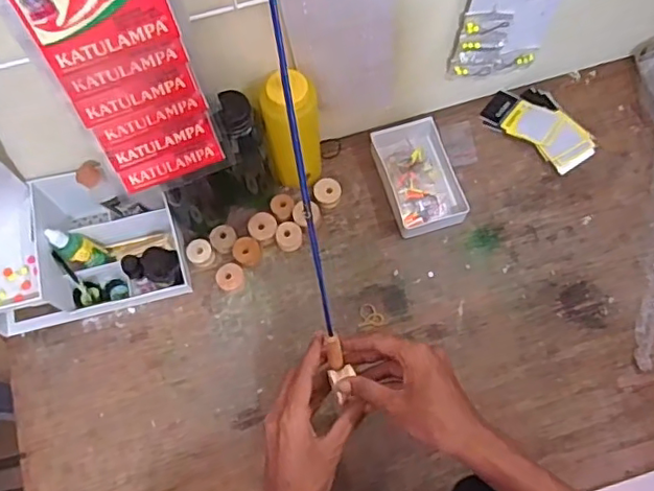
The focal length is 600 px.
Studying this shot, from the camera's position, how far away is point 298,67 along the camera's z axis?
2.053 ft

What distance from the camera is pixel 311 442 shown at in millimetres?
516

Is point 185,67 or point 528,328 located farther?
point 528,328

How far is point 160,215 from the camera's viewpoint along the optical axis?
0.719 metres

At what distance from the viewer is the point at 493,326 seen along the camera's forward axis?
0.703 metres

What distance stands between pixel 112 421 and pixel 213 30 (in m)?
0.436

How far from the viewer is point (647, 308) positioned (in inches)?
27.84

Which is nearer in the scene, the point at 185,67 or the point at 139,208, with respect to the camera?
the point at 185,67

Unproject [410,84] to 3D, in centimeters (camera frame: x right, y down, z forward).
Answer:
(10.4, -20.2, 75.2)

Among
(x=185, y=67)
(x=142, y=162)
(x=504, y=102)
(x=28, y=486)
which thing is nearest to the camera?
(x=185, y=67)

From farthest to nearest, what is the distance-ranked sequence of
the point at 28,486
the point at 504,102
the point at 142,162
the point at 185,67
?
1. the point at 504,102
2. the point at 28,486
3. the point at 142,162
4. the point at 185,67

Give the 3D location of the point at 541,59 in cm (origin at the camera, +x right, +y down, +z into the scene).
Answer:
(25.7, -22.3, 72.0)

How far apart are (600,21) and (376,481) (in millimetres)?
598

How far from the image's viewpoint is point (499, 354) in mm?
694

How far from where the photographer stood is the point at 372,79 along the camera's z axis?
645 millimetres

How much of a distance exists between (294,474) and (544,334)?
35.5cm

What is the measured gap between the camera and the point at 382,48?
23.43 inches

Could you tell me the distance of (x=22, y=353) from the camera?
697 millimetres

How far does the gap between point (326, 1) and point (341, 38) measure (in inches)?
2.13

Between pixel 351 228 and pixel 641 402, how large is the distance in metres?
0.384

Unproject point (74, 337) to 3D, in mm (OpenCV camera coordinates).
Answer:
(-297, 109, 707)

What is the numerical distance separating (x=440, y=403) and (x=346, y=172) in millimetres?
368
